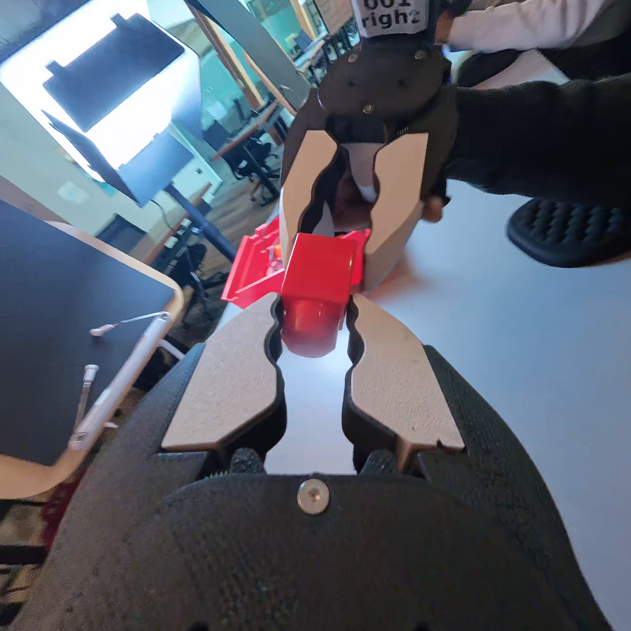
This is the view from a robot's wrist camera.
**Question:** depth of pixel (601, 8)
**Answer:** about 55.1 cm

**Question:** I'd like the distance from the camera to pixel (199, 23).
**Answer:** about 394.1 cm

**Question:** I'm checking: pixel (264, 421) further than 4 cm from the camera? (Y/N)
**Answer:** Y

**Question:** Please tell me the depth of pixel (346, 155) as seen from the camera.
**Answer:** about 18.6 cm

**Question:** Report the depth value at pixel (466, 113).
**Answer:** about 21.6 cm

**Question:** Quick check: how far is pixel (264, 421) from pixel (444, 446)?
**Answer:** about 4.4 cm

